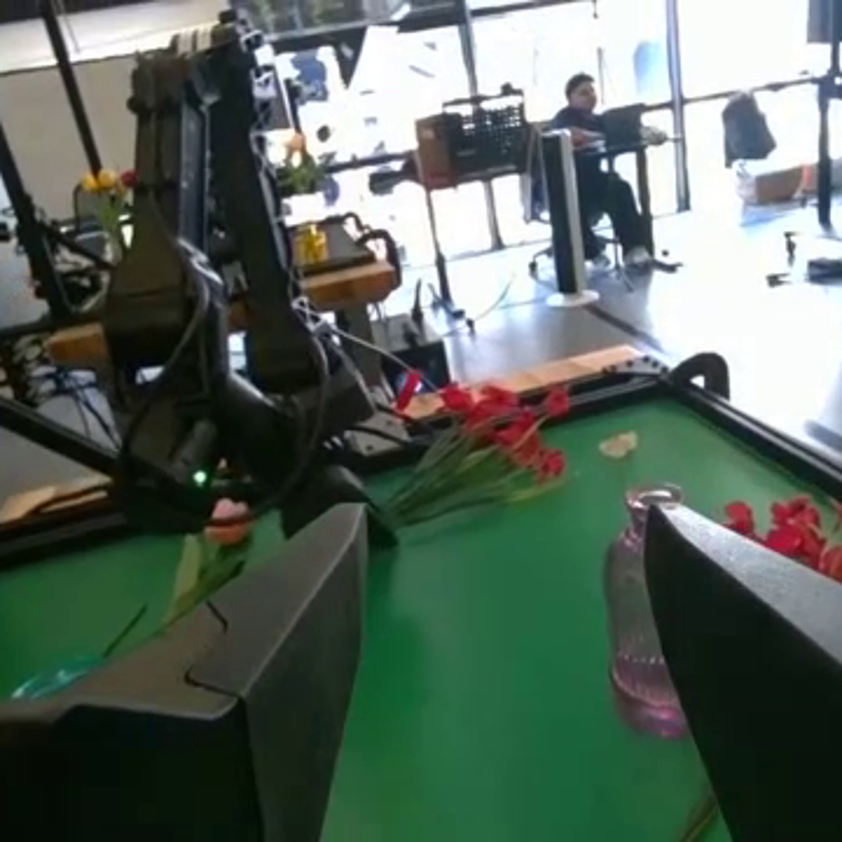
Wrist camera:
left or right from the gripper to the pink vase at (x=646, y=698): right
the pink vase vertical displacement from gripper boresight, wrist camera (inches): down by 8.3
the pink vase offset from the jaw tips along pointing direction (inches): 8.2
